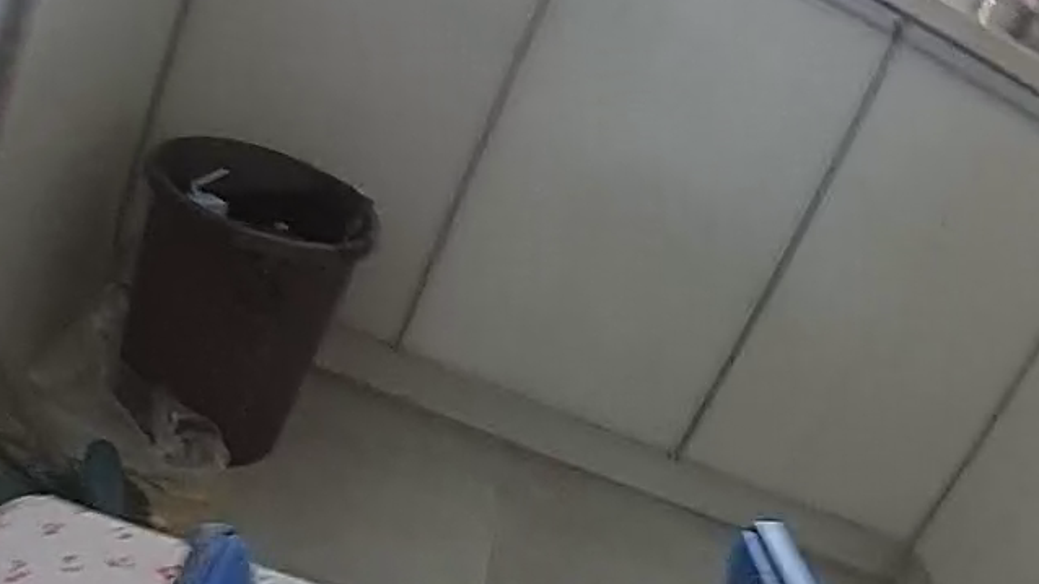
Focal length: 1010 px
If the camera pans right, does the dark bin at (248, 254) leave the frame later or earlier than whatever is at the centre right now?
earlier
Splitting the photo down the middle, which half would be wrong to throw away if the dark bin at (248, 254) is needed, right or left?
left
